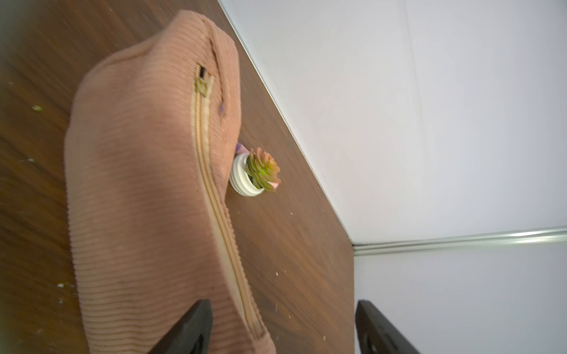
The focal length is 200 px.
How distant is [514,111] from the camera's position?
0.398 meters

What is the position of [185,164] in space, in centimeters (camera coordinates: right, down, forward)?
(-6.5, -1.3, 13.2)

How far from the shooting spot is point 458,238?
0.657 metres

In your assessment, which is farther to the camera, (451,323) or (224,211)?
(451,323)

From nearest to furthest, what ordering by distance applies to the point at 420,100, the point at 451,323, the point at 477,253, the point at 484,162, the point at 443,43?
the point at 443,43 < the point at 420,100 < the point at 484,162 < the point at 451,323 < the point at 477,253

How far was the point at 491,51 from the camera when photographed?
1.163 feet

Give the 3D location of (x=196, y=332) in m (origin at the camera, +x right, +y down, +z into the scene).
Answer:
(-0.030, 0.048, 0.069)

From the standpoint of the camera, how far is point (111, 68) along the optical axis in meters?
0.159

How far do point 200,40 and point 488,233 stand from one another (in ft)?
2.892

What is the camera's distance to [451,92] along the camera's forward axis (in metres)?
0.409

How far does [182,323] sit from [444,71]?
543mm

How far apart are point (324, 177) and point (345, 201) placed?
12.1 cm

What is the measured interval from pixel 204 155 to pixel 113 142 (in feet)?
0.187

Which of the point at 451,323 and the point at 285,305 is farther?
the point at 451,323

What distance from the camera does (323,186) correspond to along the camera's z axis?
2.234ft

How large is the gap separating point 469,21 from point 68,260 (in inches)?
24.13

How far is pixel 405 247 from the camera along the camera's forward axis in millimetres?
732

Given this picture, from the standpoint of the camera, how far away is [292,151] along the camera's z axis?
0.546m

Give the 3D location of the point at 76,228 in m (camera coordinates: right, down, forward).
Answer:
(-0.141, 0.026, 0.135)

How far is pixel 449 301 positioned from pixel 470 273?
107 mm

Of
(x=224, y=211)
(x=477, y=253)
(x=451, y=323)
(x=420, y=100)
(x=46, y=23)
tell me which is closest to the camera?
(x=224, y=211)

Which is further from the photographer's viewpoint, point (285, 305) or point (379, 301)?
point (379, 301)

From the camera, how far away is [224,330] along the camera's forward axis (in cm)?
11.5
